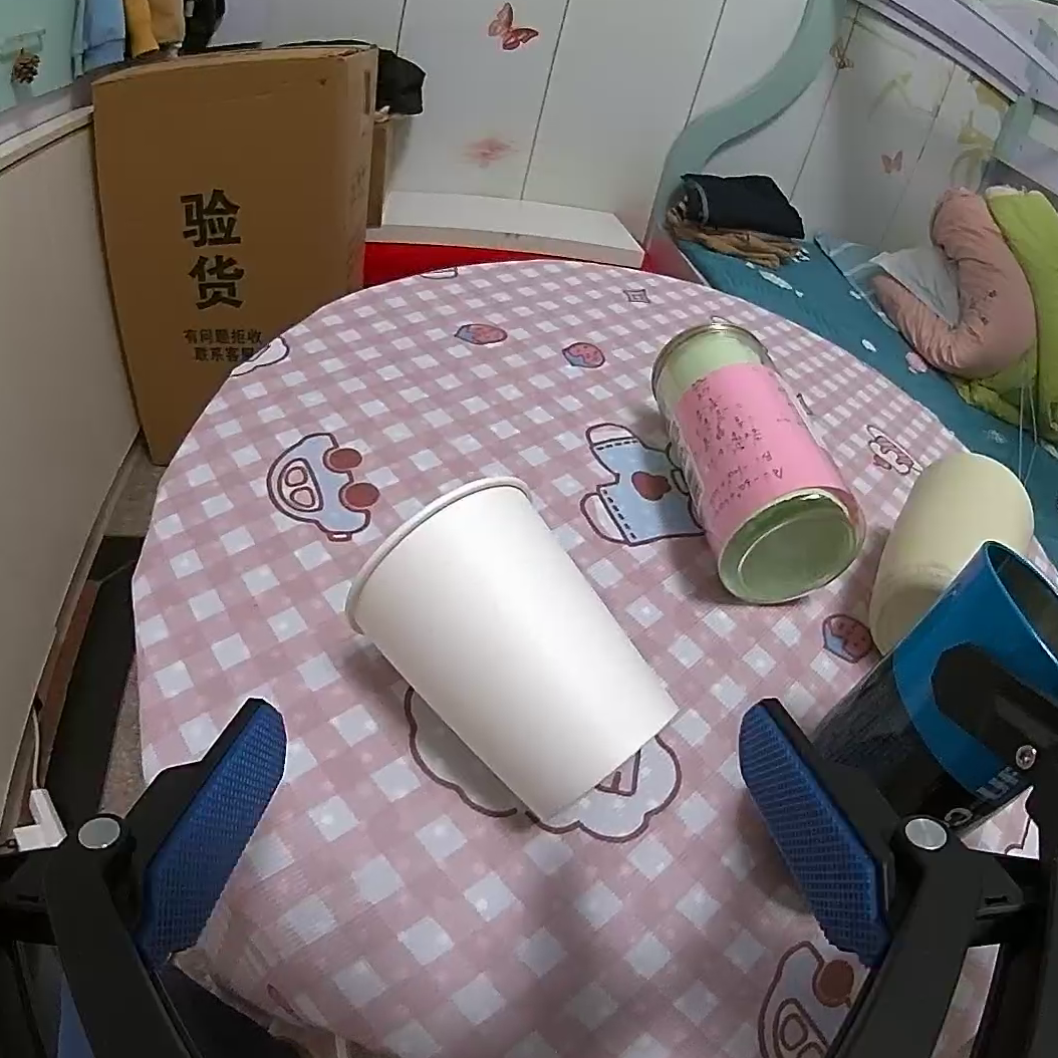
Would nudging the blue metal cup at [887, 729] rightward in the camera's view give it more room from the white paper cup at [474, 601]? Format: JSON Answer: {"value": "yes"}
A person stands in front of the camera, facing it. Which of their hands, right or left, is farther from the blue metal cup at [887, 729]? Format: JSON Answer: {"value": "right"}
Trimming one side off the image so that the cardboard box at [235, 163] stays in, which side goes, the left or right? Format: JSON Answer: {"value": "right"}
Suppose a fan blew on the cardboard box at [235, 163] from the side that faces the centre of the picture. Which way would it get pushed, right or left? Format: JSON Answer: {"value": "left"}
